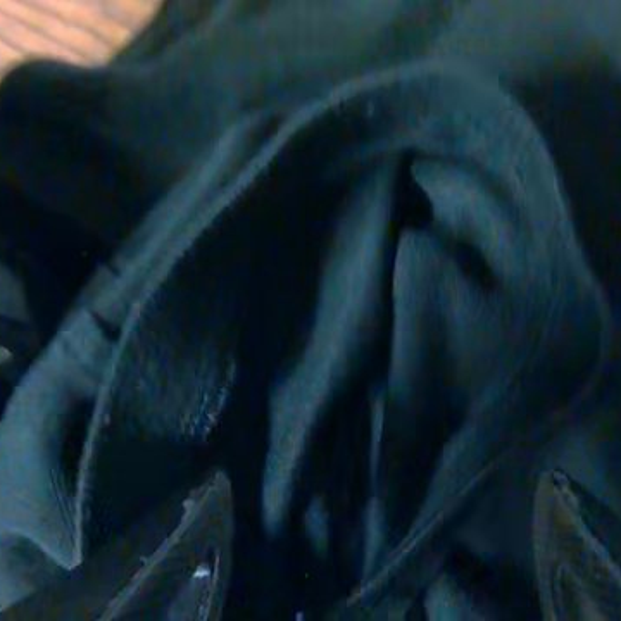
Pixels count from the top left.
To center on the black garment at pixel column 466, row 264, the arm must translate right.
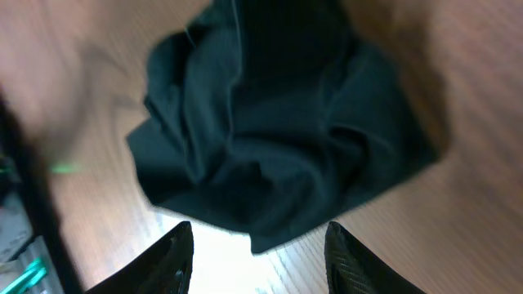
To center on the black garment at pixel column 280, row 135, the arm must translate right.
